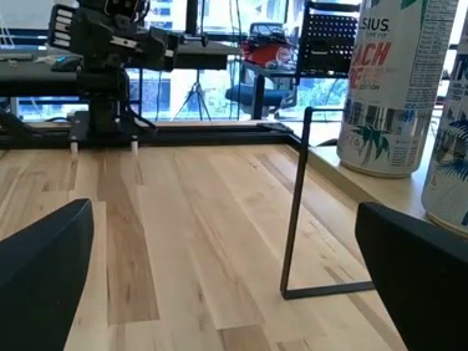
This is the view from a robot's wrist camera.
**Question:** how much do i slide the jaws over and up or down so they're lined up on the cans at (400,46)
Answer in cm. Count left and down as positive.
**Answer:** -11.6, -2.6

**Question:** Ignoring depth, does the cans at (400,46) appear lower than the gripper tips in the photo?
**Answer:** nope

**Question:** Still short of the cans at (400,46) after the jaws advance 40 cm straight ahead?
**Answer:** nope

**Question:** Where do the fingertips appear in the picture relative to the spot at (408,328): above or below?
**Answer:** above

